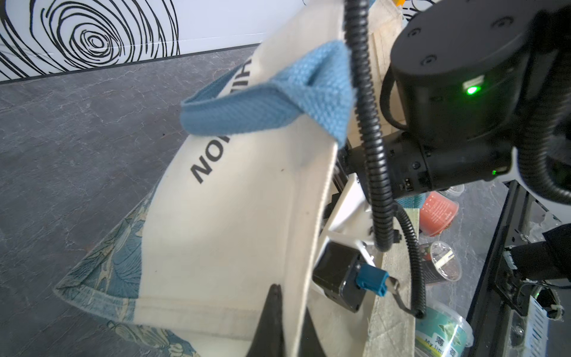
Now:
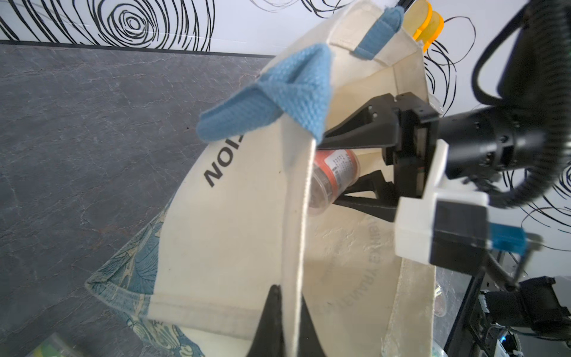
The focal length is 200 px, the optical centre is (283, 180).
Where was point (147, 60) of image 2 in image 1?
[115, 75]
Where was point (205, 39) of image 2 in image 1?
[172, 42]
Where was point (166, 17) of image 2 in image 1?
[128, 29]
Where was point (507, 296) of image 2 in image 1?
[535, 249]
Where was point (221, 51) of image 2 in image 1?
[191, 52]
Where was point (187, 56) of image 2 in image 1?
[156, 63]
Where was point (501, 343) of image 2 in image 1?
[536, 299]
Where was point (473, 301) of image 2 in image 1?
[497, 260]
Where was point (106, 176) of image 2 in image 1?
[87, 195]
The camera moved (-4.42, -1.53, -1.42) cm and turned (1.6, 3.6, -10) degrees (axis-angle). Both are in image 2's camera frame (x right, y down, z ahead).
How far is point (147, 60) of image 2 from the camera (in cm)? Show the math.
In image 1: (115, 75)
Lens distortion: small, but non-square pixels can throw off triangulation
Depth by eye ≈ 36.2 cm
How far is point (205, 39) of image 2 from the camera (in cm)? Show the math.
In image 1: (172, 42)
Lens distortion: small, but non-square pixels can throw off triangulation
Depth by eye ≈ 44.9 cm
